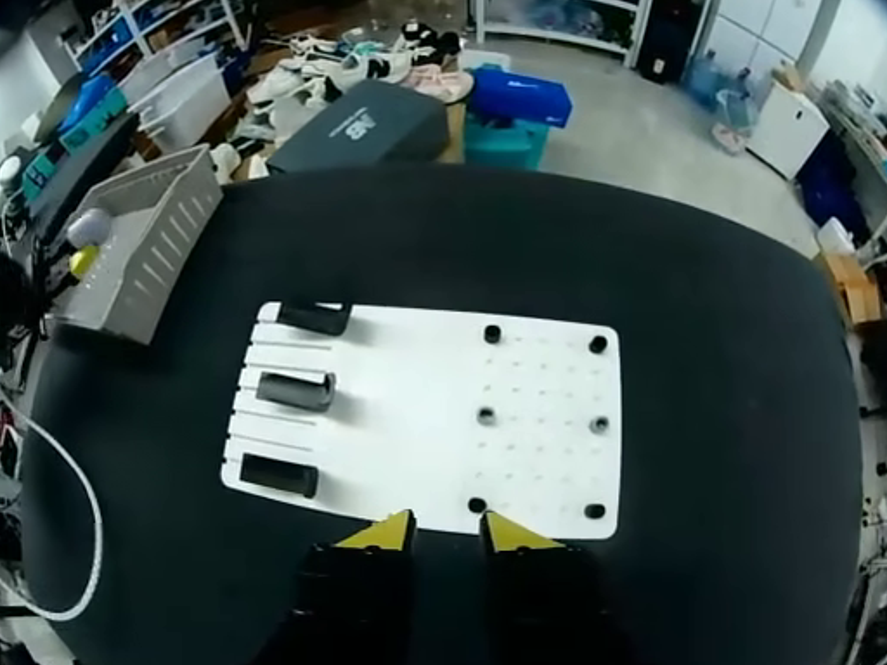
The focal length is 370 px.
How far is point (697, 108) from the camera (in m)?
1.612
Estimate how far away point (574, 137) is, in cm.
145.1
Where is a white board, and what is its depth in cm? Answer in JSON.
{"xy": [401, 442], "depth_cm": 24.7}
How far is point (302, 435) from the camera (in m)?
0.252
